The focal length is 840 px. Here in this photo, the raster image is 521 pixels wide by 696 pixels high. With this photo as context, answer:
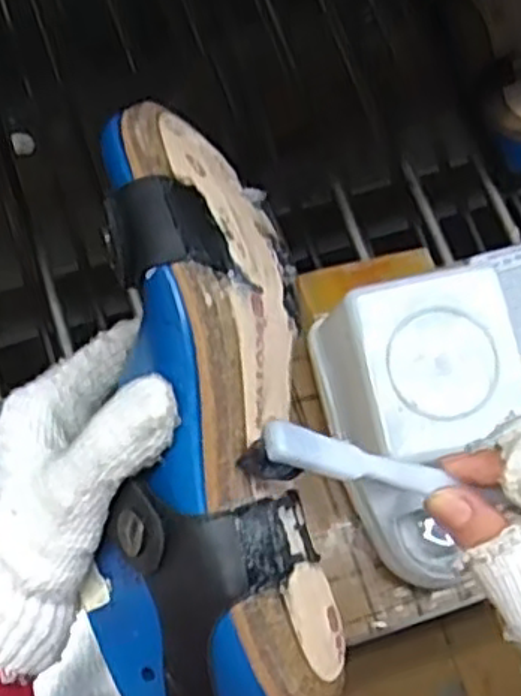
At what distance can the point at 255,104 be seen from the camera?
1.106m

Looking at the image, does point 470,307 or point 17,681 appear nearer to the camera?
point 17,681

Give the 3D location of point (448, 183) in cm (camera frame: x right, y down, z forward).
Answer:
(22.7, -19.8, 106.4)

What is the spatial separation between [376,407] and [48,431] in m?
0.226

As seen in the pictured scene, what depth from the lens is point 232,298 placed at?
0.280 metres

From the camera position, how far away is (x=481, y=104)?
2.424ft

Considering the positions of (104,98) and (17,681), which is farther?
(104,98)

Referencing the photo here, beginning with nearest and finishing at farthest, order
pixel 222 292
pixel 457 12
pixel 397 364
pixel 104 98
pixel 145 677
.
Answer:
pixel 222 292 → pixel 145 677 → pixel 397 364 → pixel 457 12 → pixel 104 98

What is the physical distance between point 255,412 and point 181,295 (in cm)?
4.7

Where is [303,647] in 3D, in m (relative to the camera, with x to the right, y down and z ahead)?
(0.014, 0.100, 0.271)

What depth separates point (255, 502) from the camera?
0.911 ft

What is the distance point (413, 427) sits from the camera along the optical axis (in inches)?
18.98

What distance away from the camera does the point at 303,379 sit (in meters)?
0.601

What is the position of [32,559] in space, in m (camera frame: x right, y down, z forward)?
(-0.083, 0.077, 0.293)

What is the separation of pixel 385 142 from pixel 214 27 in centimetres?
26.0

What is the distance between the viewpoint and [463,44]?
75.3 cm

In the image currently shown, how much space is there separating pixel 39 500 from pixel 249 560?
3.13 inches

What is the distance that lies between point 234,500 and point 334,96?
950mm

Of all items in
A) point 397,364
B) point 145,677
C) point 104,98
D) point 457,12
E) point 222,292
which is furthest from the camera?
point 104,98

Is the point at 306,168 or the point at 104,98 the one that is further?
the point at 306,168

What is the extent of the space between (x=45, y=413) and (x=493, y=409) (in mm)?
274

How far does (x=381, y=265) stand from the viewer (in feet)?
1.981

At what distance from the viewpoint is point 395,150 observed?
3.677 feet
